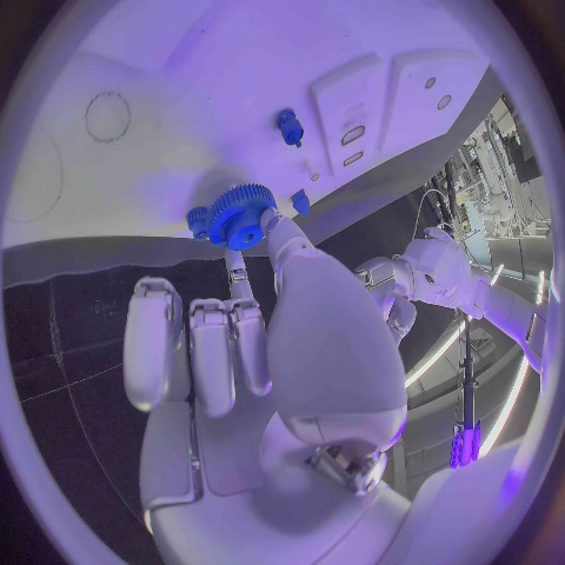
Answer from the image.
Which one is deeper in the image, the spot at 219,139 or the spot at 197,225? Out of the spot at 197,225 and the spot at 219,139, the one further from the camera is the spot at 197,225.
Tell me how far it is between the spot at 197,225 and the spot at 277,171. The spot at 197,225 and the spot at 277,171 are 8.3 centimetres apart.
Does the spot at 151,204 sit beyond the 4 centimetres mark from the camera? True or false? true
